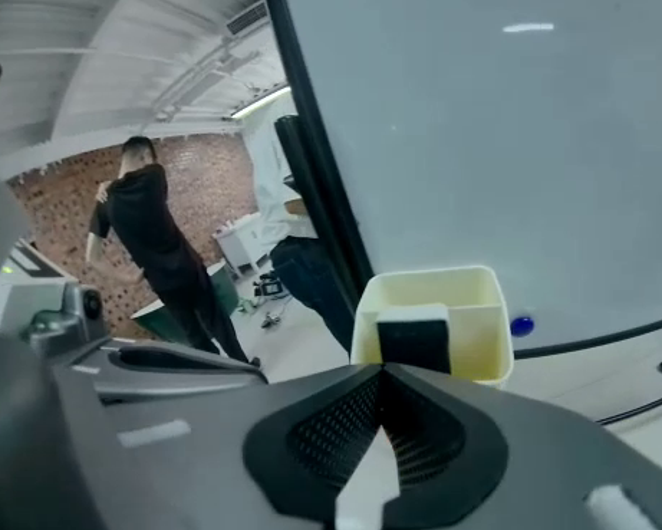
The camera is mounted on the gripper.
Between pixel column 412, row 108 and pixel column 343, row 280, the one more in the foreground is pixel column 412, row 108.
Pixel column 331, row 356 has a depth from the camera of 148.8 centimetres.
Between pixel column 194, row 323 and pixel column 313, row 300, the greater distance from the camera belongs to pixel column 194, row 323.
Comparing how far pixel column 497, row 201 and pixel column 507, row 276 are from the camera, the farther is pixel column 507, row 276.
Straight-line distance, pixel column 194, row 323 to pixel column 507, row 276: 154.9 centimetres.
